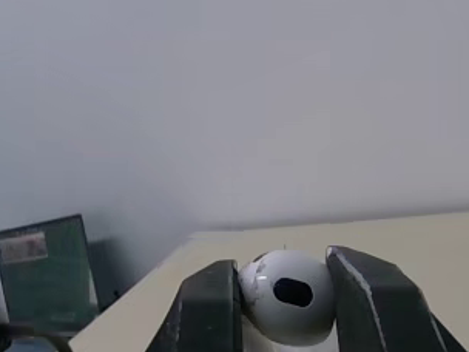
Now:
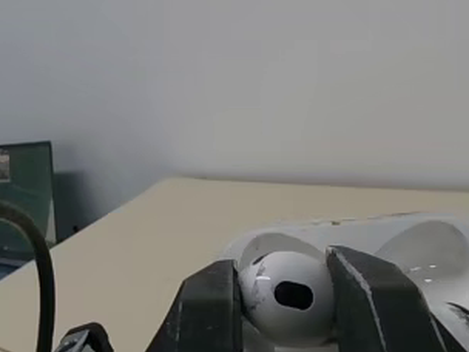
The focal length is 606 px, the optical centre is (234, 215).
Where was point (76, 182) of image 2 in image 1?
[109, 249]
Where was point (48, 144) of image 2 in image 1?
[79, 216]
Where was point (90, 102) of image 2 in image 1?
[112, 172]
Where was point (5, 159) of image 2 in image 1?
[41, 236]
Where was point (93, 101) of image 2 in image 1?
[115, 170]
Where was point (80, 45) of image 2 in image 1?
[96, 120]
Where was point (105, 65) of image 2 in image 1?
[121, 135]
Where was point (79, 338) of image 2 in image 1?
out of view
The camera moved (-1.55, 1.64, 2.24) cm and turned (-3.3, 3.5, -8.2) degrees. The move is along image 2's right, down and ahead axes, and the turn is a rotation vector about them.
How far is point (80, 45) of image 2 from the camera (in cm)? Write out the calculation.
In image 1: (96, 120)
Lens distortion: small
With the camera's turn undone = (96, 120) rotated by (3.3, -3.5, 8.2) degrees = (73, 60)
Parallax in y = 60 − 45 = 15 px
Pixels from centre = 60 − 215 = -155 px
Depth = (focal length × move down − pixels from centre × move ahead) ÷ parallax = (606 × 1.64 − (-155) × 2.24) ÷ 15 = (993.84 − (-347.2)) ÷ 15 = 1341.04 ÷ 15 = 89.4 cm
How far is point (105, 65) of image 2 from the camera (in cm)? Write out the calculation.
In image 1: (121, 135)
Lens distortion: small
With the camera's turn undone = (121, 135) rotated by (3.3, -3.5, 8.2) degrees = (96, 80)
Parallax in y = 80 − 65 = 15 px
Pixels from centre = 80 − 215 = -135 px
Depth = (focal length × move down − pixels from centre × move ahead) ÷ parallax = (606 × 1.64 − (-135) × 2.24) ÷ 15 = (993.84 − (-302.4)) ÷ 15 = 1296.24 ÷ 15 = 86.4 cm
